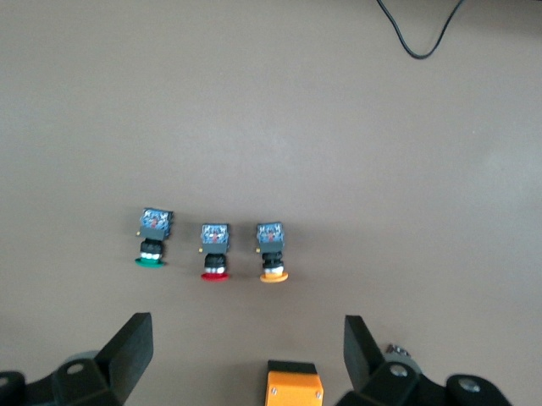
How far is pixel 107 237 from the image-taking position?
0.462 metres

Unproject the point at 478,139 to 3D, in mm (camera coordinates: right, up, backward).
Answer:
(302, 96, -477)

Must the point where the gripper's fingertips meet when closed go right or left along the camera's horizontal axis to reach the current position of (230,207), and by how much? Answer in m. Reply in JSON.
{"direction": "left", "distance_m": 0.049}

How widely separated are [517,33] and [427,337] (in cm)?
46.5

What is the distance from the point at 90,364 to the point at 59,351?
46.7 centimetres

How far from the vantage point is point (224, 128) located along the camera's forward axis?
458 millimetres

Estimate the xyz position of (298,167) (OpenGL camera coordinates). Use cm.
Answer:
(3.6, 5.3, -46.7)

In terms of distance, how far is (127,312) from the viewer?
47.1 cm

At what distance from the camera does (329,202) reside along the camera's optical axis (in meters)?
0.473

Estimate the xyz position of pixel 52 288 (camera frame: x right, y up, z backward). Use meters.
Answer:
(-0.314, -0.120, -0.463)

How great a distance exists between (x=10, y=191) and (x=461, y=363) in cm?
70.8

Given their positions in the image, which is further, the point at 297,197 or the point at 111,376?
the point at 297,197

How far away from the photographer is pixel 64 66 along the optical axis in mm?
441

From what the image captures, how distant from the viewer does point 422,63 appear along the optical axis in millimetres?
464

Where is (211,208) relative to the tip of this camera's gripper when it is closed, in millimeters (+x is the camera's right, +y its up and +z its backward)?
(-77, 54, -302)

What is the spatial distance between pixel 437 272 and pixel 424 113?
0.775ft

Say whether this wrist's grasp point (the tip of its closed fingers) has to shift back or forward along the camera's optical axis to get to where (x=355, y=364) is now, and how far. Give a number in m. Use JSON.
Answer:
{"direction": "back", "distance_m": 0.036}

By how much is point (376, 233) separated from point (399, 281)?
8.1 centimetres

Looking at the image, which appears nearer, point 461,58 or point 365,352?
point 365,352

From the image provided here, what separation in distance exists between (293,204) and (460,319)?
0.313 m

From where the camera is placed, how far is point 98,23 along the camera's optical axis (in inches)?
17.27

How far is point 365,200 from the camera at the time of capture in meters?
0.475

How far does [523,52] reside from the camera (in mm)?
471

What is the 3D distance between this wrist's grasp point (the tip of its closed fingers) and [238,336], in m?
0.347
